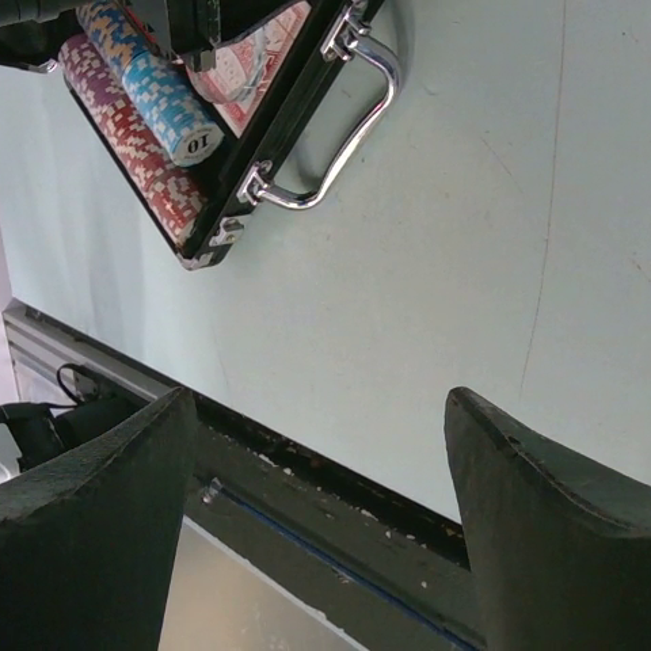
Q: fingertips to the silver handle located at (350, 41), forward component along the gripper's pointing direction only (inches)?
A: 8.0 inches
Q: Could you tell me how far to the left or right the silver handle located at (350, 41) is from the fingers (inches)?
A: right by 0.6 inches
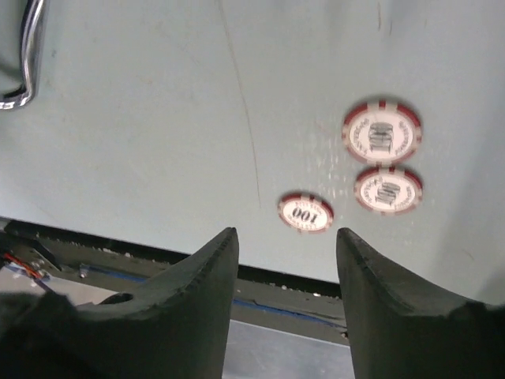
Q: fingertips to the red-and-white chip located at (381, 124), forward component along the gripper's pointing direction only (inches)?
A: 2.0 inches
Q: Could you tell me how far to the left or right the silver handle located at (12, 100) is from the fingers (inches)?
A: left by 6.7 inches
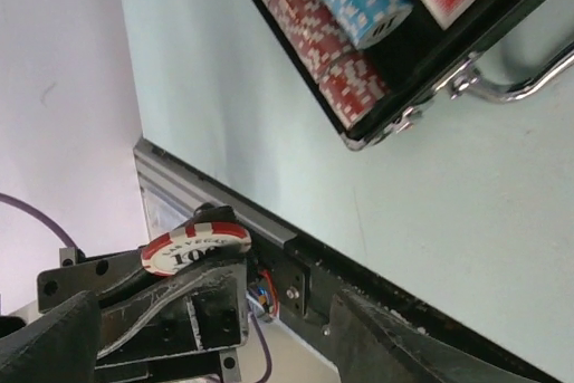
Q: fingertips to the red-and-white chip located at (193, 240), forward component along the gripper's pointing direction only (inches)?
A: 1.1 inches
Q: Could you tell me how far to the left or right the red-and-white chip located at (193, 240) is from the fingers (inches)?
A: left by 0.3 inches
